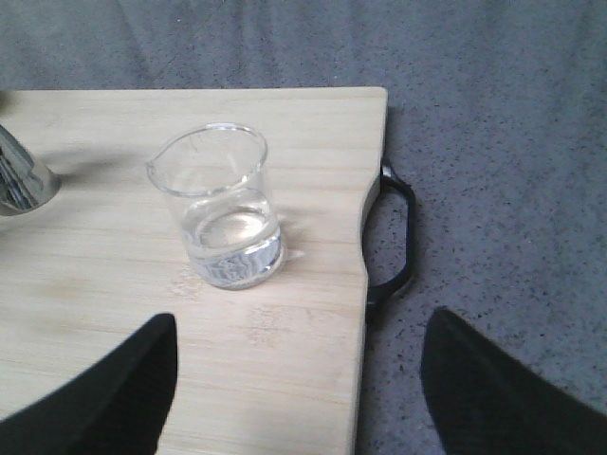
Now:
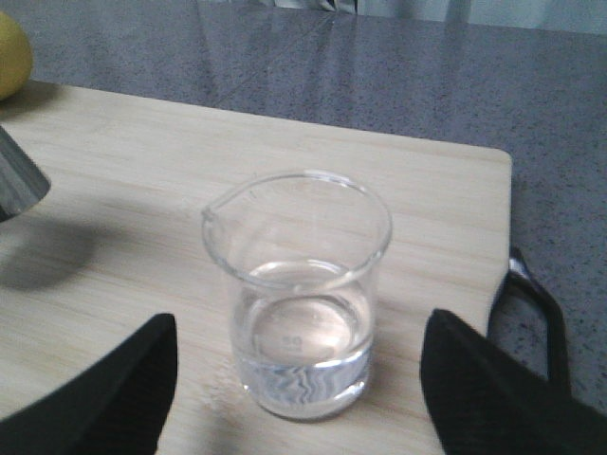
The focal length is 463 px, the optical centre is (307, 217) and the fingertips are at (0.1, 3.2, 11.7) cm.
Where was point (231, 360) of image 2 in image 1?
[190, 265]
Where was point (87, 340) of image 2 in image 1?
[87, 273]
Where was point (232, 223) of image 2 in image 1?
[169, 168]
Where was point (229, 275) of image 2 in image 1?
[173, 196]
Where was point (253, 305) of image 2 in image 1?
[198, 225]
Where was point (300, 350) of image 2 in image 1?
[232, 241]
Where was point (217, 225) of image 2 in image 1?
[158, 169]
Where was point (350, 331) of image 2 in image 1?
[262, 225]
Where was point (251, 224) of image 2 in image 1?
[182, 167]
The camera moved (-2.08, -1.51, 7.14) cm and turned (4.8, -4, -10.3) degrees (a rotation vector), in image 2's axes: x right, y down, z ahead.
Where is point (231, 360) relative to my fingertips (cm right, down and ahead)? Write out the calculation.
Match in image 1: (190, 265)
Lens distortion: small
With the camera's turn undone = (190, 265) rotated by (-4.8, 4, 10.3) degrees = (213, 285)
Shift in y = 285 - 360 = -75 px
Pixels from centre = 285 - 217 = 68 px
Depth = (focal length × move down - pixels from centre × move ahead) / shift = (463 × (-1.51) - 68 × 7.14) / (-75) = (-699.13 - 485.52) / (-75) = -1184.65 / (-75) = 15.8 cm
Right of the camera = (x - centre x) × depth / focal length = (231 - 307) × 15.8 / 463 = -2.6 cm
Down from the camera = (y - centre y) × depth / focal length = (360 - 217) × 15.8 / 463 = 4.9 cm
From the fingertips = (right, down, depth) - fingertips = (-2.6, 4.9, 15.8) - (0.1, 3.2, 11.7) = (-2.7, 1.7, 4.1) cm
Is that point where the fingertips would close? no
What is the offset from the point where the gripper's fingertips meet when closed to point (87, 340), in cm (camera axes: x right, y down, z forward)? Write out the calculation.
Match in image 1: (87, 273)
Lens distortion: small
With the camera's turn undone = (87, 273) rotated by (-4.8, 4, 10.3) degrees = (114, 273)
Shift in y = 273 - 340 = -67 px
Pixels from centre = 273 - 217 = 56 px
Depth = (focal length × move down - pixels from centre × move ahead) / shift = (463 × (-1.51) - 56 × 7.14) / (-67) = (-699.13 - 399.84) / (-67) = -1098.97 / (-67) = 16.4 cm
Right of the camera = (x - centre x) × depth / focal length = (87 - 307) × 16.4 / 463 = -7.8 cm
Down from the camera = (y - centre y) × depth / focal length = (340 - 217) × 16.4 / 463 = 4.4 cm
From the fingertips = (right, down, depth) - fingertips = (-7.8, 4.4, 16.4) - (0.1, 3.2, 11.7) = (-7.9, 1.2, 4.7) cm
Is that point where the fingertips would close? no
